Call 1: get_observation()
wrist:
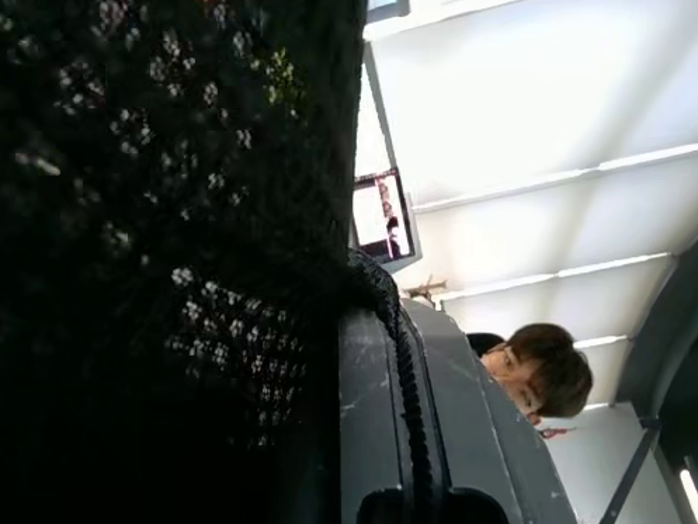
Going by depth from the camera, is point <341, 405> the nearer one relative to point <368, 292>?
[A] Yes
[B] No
A
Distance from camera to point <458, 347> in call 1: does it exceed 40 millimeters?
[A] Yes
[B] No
A
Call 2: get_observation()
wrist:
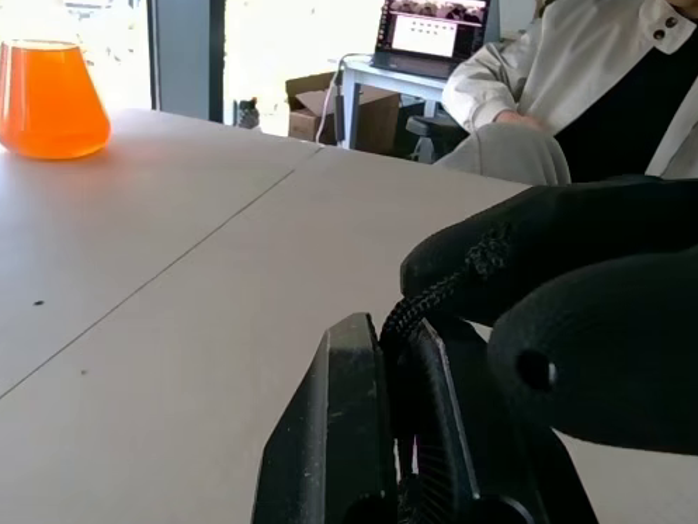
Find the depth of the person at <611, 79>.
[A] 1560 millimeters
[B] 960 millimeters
B
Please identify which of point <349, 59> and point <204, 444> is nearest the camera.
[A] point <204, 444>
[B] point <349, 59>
A
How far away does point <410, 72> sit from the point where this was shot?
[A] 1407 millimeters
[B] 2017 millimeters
A
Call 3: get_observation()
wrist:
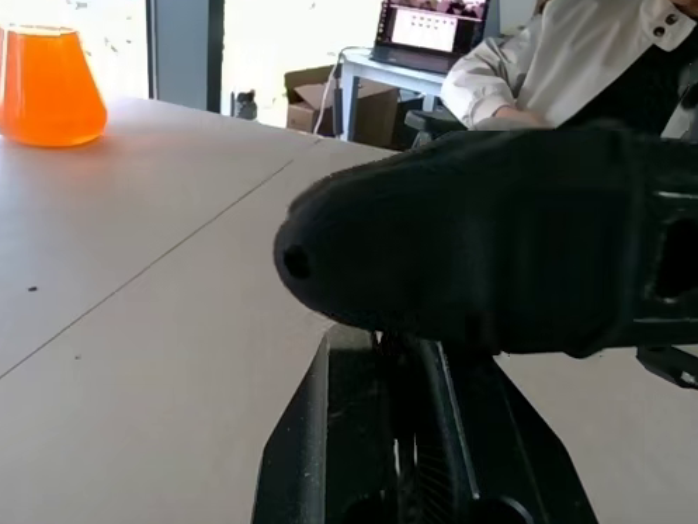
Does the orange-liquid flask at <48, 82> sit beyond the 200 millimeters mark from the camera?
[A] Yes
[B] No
A
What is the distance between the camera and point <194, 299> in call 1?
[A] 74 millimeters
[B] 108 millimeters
A
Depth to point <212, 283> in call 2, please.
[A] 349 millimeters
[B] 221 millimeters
A
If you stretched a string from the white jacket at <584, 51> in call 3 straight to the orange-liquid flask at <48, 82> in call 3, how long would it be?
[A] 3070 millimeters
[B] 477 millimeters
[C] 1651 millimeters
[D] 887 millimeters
D
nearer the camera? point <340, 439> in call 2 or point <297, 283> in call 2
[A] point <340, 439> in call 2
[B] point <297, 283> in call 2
A
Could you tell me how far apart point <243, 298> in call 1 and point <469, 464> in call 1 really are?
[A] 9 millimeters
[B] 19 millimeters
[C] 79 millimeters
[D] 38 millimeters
D
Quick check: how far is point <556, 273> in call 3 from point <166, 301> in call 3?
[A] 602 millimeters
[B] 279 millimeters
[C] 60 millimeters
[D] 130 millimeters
B
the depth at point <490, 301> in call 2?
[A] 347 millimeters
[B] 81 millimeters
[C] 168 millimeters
B
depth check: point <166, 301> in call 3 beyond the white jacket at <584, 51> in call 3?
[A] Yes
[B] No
B
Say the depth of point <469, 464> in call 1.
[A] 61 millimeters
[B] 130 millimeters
A
